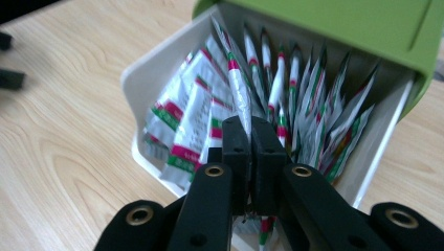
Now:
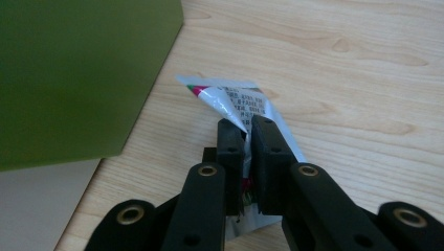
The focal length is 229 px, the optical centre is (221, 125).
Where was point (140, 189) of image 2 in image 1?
hidden
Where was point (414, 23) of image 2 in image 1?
out of view
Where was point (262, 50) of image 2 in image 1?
[422, 136]
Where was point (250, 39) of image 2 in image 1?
[413, 125]
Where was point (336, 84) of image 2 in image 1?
out of view
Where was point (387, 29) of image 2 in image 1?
out of view
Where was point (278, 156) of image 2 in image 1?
on the gripper
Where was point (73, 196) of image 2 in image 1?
hidden
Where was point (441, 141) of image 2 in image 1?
out of view
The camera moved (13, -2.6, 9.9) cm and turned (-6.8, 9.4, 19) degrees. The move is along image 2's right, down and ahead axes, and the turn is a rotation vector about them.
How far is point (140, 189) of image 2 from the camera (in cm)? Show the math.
Match in image 1: hidden, so can't triangulate
Depth ~ 12.3 cm
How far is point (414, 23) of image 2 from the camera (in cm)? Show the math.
Match in image 1: out of view, so can't triangulate
Depth ~ 17.5 cm
